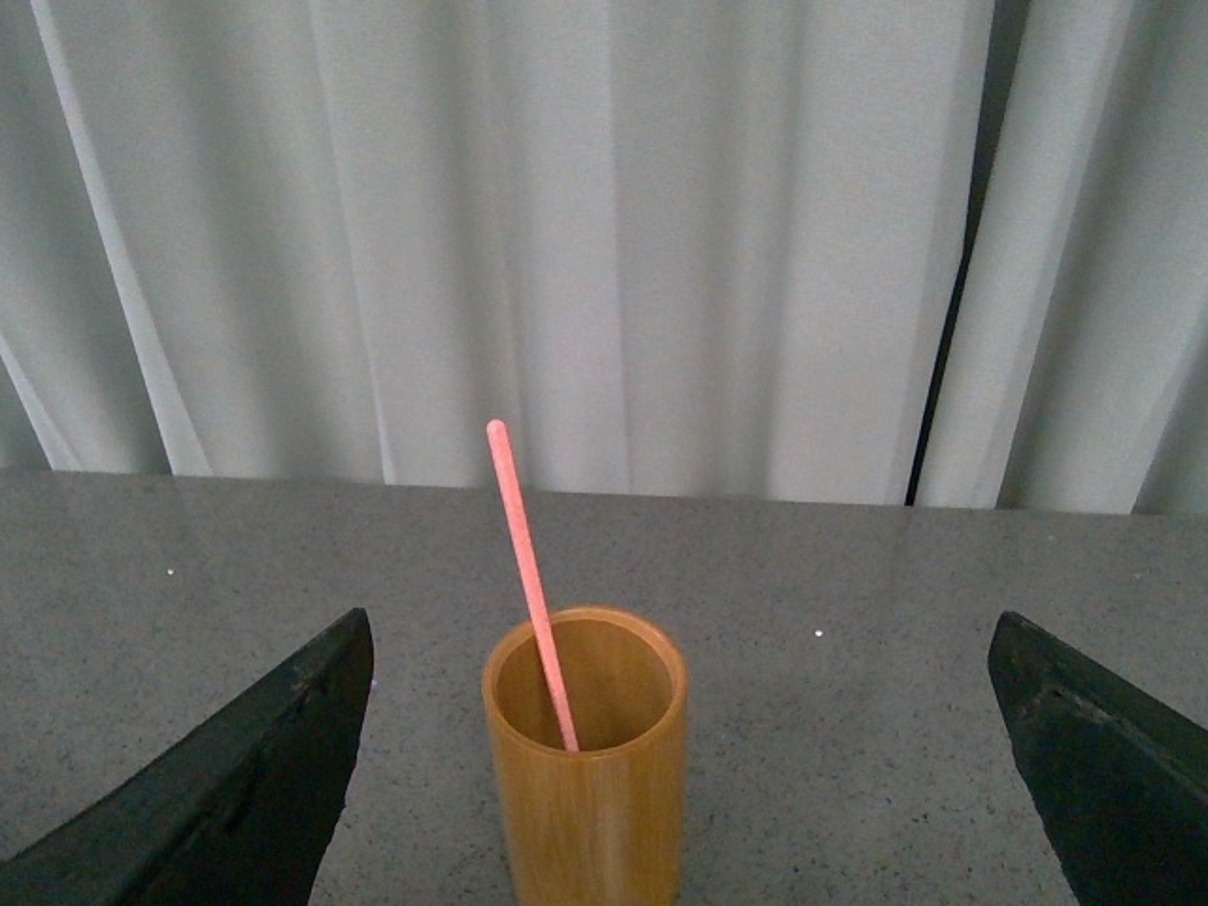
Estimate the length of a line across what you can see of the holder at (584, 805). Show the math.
True size ≈ 7.1 cm
Opposite edges: (493, 755), (684, 755)
Size in the image = 684 - 493 = 191 px
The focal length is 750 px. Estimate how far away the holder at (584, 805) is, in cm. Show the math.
Depth = focal length · true size / size in the image = 750 · 7.1 / 191 = 27.9 cm
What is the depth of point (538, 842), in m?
0.286
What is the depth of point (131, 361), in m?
0.652
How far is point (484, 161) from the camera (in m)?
0.544
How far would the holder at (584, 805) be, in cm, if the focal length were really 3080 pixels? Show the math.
Depth = focal length · true size / size in the image = 3080 · 7.1 / 191 = 114.5 cm
